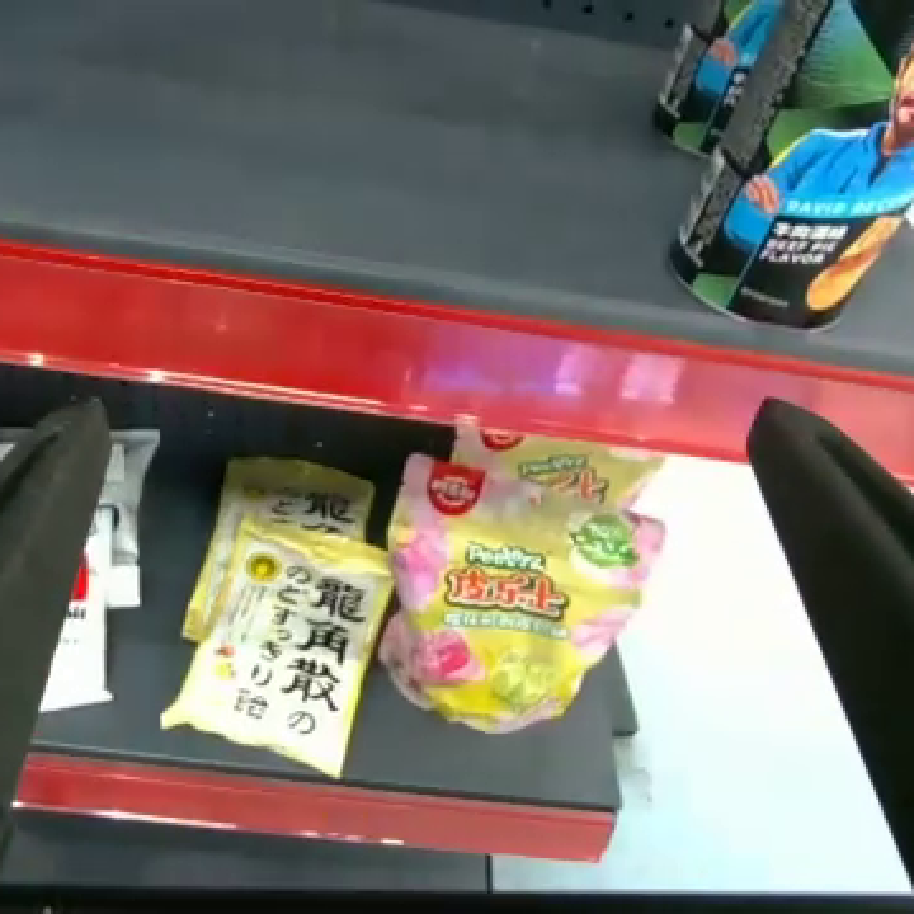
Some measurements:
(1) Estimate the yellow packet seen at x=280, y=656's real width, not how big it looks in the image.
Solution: ~12 cm
